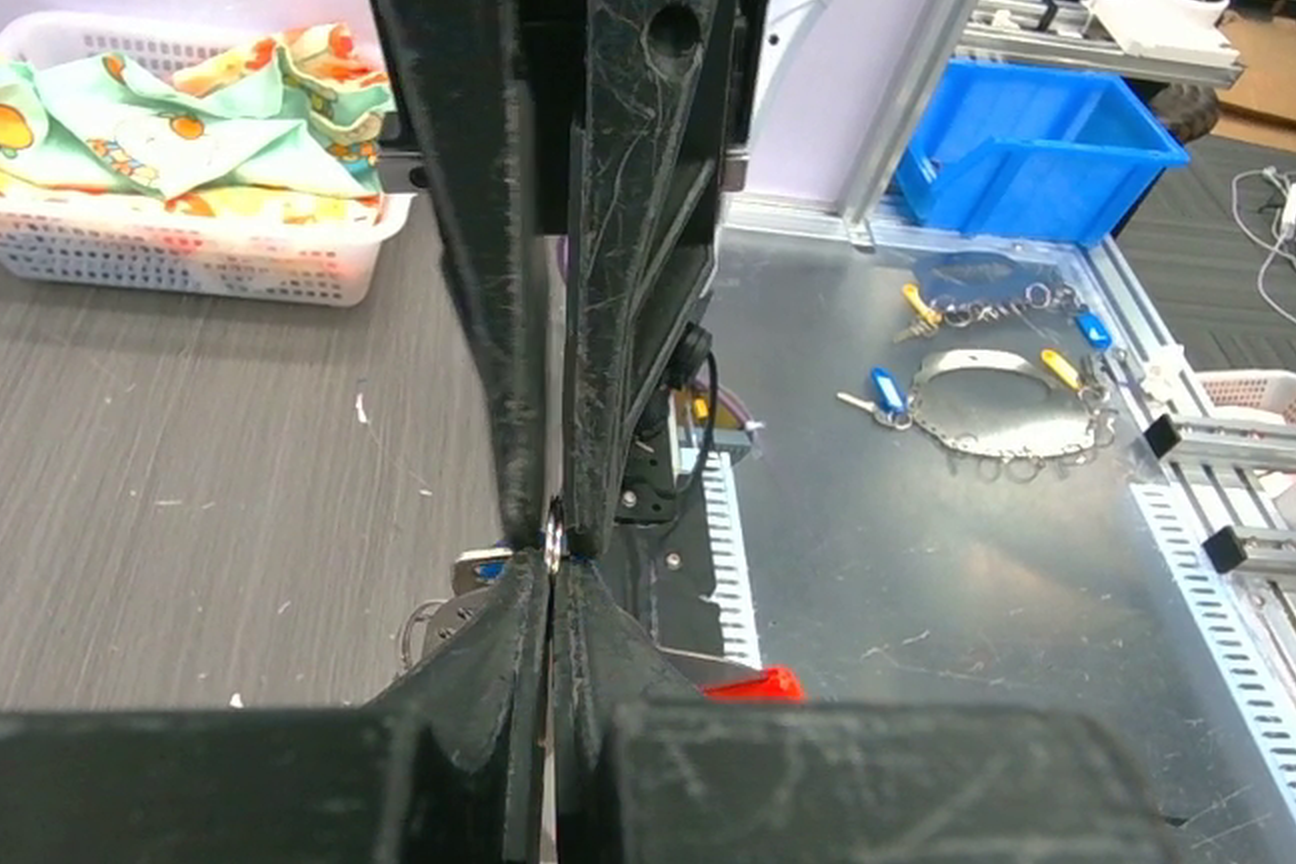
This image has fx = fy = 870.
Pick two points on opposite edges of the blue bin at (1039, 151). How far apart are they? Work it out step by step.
True size ≈ 18.0 cm
Edges: (1035, 238), (1051, 70)
Size in pixels = sqrt((1051 - 1035)^2 + (238 - 70)^2) = 169 px
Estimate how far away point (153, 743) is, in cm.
3.4
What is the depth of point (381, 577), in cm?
56.1
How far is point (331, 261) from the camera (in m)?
0.646
